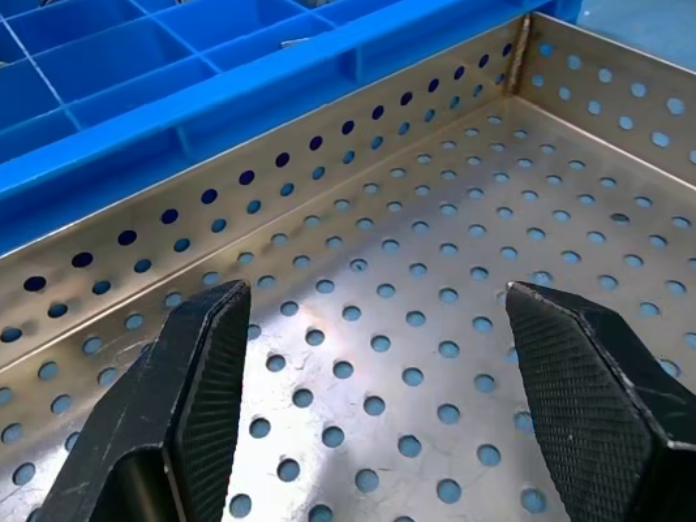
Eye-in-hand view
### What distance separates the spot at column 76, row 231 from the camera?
15.2 centimetres

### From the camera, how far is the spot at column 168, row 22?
23.6 centimetres

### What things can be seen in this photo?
There is a metal bin with holes in it, a blue plastic crate or tray with a grid of ribs, and two black gripper fingers.

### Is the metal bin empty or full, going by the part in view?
Empty

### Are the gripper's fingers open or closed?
The gripper is open, with a wide gap between its two fingers.

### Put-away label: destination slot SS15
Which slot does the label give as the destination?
The label gives slot SS15 as the destination.

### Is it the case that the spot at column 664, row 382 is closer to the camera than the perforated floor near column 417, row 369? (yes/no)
yes

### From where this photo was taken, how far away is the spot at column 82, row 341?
17.0 centimetres

